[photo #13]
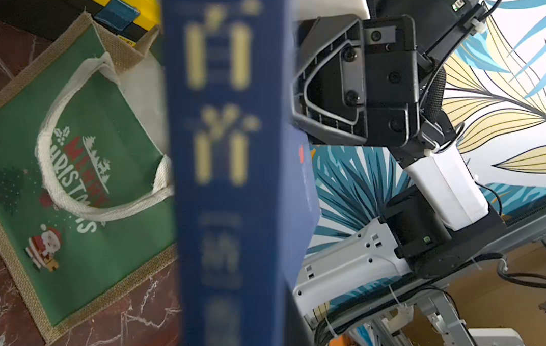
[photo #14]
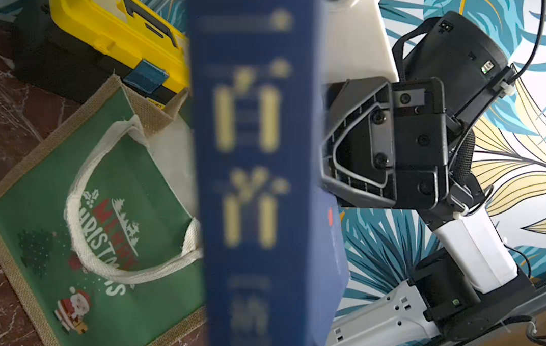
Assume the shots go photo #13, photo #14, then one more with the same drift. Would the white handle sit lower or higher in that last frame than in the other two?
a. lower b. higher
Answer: a.
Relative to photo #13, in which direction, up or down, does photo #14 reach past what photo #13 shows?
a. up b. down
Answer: a.
